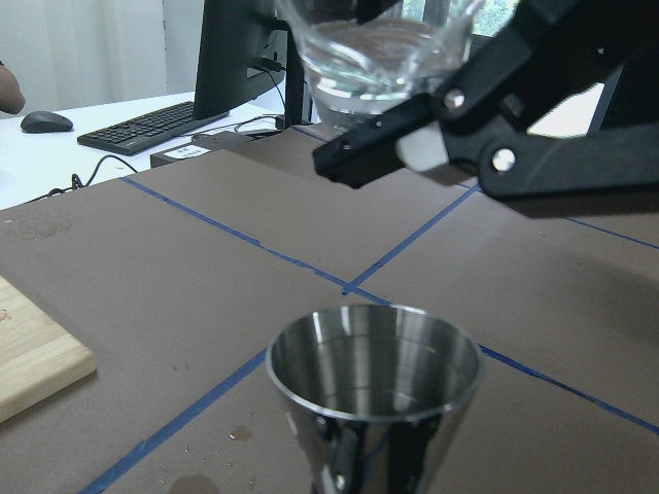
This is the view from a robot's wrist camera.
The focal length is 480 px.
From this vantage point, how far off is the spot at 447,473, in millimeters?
The spot at 447,473 sits 330 millimeters from the camera.
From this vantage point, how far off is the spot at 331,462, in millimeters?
The spot at 331,462 sits 100 millimeters from the camera.
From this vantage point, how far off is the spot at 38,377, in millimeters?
The spot at 38,377 sits 341 millimeters from the camera.
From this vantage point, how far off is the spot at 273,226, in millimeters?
The spot at 273,226 sits 618 millimeters from the camera.
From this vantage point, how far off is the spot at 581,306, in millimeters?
The spot at 581,306 sits 537 millimeters from the camera.
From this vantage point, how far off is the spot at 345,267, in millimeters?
The spot at 345,267 sits 552 millimeters from the camera.
